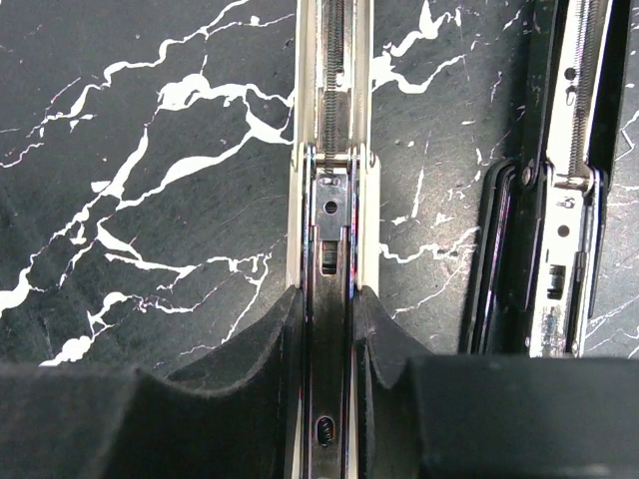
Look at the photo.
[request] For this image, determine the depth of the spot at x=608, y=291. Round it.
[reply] Close to 0.15 meters.
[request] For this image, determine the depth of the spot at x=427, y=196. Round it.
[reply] Close to 0.16 meters.
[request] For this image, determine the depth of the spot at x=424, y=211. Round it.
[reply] Close to 0.16 meters.
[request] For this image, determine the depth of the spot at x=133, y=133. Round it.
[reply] Close to 0.17 meters.
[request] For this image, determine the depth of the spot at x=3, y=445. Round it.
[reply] Close to 0.03 meters.
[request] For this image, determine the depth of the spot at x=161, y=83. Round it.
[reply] Close to 0.17 meters.
